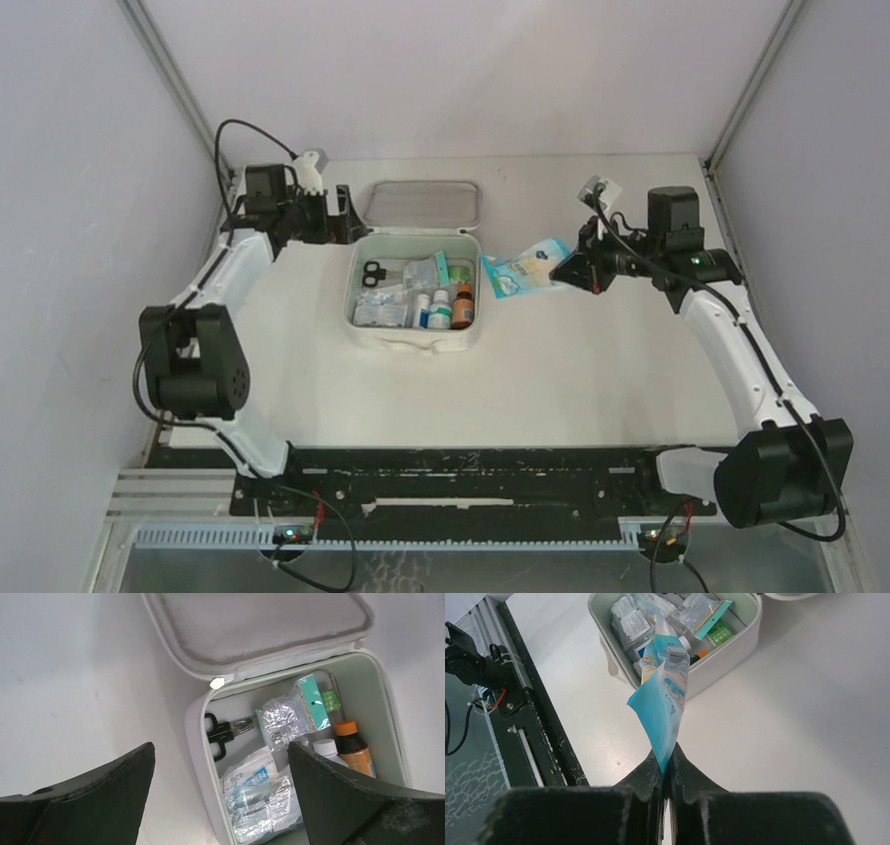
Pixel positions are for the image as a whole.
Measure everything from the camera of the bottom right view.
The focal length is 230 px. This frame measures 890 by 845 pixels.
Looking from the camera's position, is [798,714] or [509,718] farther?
[509,718]

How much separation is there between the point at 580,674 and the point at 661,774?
447 millimetres

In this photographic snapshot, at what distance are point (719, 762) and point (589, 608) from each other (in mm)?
353

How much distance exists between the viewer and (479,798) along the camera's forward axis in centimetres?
47.6

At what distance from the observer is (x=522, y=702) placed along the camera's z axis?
0.498 metres

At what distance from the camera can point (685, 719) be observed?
39.0cm

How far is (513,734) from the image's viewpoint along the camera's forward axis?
0.490m

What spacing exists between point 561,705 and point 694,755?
0.303m

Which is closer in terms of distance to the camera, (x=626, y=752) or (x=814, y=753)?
(x=814, y=753)

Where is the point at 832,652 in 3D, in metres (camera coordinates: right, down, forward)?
(0.252, -0.103, 0.346)

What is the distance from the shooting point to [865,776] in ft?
0.976

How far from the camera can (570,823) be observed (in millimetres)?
31

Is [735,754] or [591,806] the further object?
[735,754]

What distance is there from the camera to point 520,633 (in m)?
0.570

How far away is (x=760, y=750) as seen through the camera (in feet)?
1.124

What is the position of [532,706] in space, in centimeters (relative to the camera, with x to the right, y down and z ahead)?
(-30.5, -2.9, 49.6)

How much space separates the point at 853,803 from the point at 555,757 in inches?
19.53

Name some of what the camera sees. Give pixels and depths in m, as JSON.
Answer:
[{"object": "packet", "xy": [665, 698], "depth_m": 0.108}]
